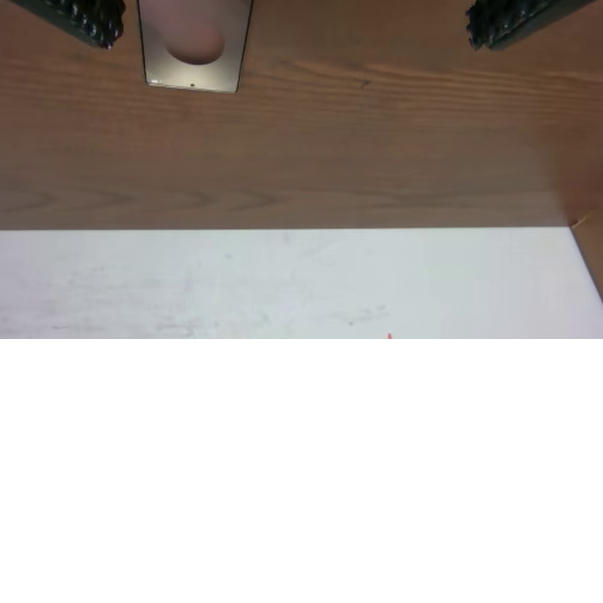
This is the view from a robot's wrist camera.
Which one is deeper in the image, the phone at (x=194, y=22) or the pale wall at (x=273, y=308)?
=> The pale wall
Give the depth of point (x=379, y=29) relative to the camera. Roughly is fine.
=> Approximately 30 cm
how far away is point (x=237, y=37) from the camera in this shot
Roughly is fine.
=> Approximately 29 cm
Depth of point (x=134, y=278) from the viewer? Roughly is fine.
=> Approximately 56 cm
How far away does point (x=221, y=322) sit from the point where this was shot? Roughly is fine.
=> Approximately 54 cm
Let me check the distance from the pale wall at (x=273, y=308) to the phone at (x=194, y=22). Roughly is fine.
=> Approximately 42 cm
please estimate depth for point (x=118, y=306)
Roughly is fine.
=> Approximately 54 cm
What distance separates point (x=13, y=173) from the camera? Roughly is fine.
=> Approximately 44 cm
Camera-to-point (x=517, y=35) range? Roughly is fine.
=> Approximately 8 cm
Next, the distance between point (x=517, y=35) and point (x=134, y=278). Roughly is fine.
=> Approximately 59 cm
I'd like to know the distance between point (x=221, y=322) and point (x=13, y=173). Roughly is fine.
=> Approximately 32 cm
